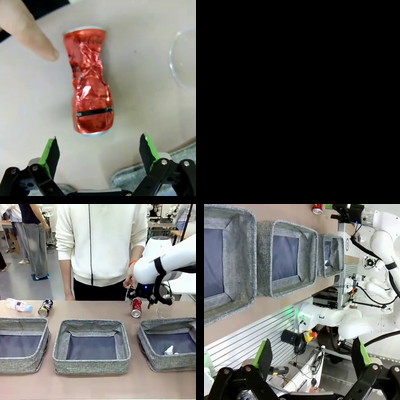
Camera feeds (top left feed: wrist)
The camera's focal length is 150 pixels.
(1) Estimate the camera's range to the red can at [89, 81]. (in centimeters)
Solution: Depth: 15.7cm.
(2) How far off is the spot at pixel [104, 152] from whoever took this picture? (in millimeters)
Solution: The camera is 231mm from the spot at pixel [104, 152].
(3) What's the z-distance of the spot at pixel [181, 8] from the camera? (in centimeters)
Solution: 16.6cm or so.
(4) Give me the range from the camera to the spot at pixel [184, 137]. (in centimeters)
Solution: 21.6cm from the camera.
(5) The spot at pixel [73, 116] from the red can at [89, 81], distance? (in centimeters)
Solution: I'd say 4.9cm.
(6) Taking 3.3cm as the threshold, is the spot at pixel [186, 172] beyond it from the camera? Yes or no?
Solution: yes
